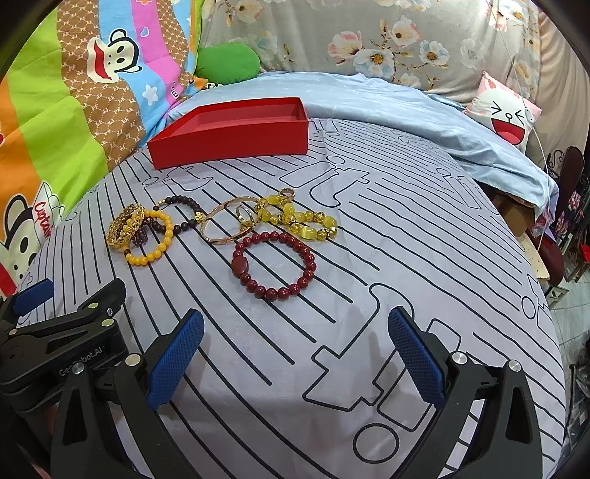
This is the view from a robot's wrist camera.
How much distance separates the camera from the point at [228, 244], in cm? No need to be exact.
19 cm.
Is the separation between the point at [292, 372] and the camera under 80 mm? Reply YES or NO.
NO.
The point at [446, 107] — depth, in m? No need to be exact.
0.75 m.
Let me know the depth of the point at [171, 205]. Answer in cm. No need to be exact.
23 cm.
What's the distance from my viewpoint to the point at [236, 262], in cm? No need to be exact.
17 cm.
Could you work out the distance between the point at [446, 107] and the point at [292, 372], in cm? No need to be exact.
119 cm.
